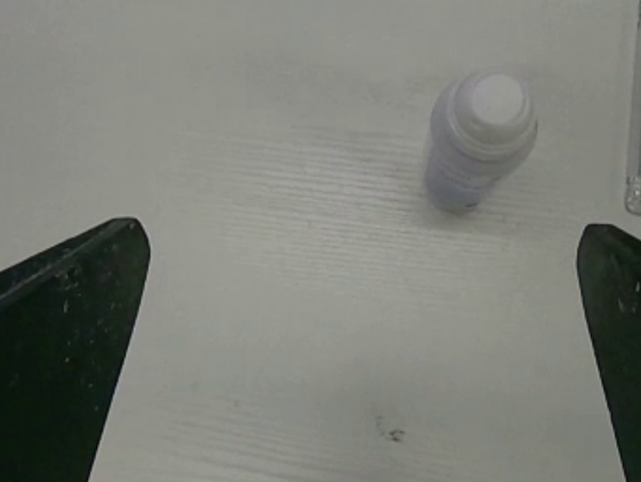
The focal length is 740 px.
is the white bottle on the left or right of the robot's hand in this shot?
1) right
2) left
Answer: 1)
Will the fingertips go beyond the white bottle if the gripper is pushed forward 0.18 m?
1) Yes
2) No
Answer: 1)
